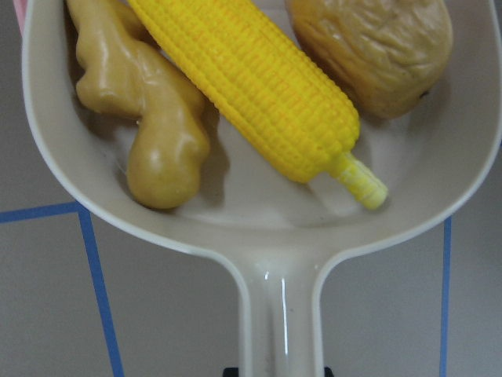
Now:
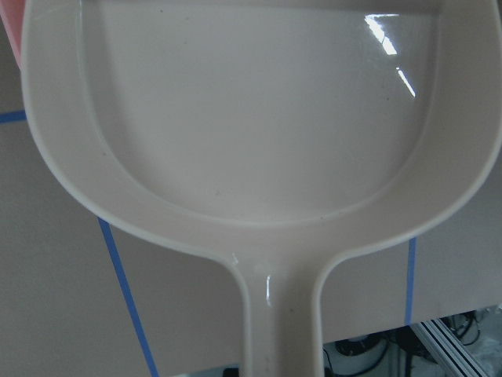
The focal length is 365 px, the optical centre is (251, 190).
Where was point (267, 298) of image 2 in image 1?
moved
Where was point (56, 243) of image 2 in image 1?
[34, 326]
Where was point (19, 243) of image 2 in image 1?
out of view
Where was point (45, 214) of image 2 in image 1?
[26, 289]
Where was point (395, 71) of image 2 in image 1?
out of view
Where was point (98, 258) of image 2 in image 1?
[85, 345]
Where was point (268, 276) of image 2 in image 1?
moved
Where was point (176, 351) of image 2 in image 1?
out of view
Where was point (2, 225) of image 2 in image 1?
out of view
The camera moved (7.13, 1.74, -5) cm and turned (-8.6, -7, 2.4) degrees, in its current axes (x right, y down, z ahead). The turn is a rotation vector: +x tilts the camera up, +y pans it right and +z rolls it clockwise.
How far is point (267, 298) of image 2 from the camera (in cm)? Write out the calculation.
In image 1: it moved, so can't triangulate
Depth: about 14.5 cm
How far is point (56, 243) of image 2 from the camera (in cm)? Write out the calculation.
In image 1: (34, 326)
Lens distortion: small
With the camera's turn undone = (34, 326) rotated by (8.6, 7, -2.4) degrees = (102, 268)
Shift in x = 102 - 56 = 46 px
Pixels from centre = 102 - 251 = -149 px
Depth = (focal length * move right - pixels from centre * move ahead) / shift = (365 * 7.13 - (-149) * (-5)) / 46 = (2602.45 - 745) / 46 = 1857.45 / 46 = 40.4 cm
